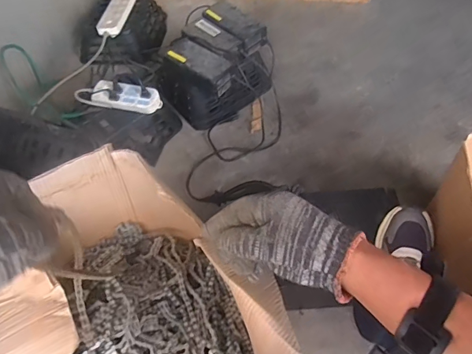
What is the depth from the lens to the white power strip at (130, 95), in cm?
114.0
